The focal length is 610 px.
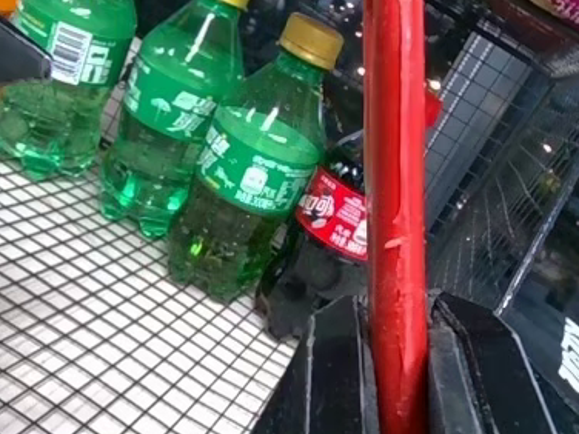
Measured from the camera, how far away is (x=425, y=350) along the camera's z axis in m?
0.072

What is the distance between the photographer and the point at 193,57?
33.0cm

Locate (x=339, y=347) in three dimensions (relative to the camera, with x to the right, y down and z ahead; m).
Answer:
(0.006, 0.016, 0.075)

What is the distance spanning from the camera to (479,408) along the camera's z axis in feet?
0.210

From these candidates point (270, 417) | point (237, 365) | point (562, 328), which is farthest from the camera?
point (562, 328)

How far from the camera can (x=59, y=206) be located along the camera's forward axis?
35.6cm

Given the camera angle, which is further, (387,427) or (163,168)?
(163,168)

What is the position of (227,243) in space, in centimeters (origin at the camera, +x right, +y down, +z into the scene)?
(-3.3, 1.5, 33.3)

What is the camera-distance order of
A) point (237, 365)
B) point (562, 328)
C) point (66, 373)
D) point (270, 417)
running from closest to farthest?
1. point (270, 417)
2. point (66, 373)
3. point (237, 365)
4. point (562, 328)

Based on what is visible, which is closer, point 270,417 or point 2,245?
point 270,417

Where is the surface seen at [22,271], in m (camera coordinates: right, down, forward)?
(-0.124, 0.026, 0.289)

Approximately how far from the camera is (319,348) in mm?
75

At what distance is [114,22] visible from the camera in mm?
334

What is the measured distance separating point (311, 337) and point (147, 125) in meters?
0.282

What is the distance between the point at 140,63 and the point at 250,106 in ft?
0.223

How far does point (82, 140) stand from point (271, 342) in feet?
0.522

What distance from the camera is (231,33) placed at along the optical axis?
33.8cm

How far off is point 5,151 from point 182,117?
110mm

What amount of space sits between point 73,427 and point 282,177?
15.5 cm

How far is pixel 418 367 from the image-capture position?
0.234 ft

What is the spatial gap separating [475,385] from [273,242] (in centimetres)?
28.6

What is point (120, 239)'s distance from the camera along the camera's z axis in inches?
14.16

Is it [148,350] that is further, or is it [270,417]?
[148,350]
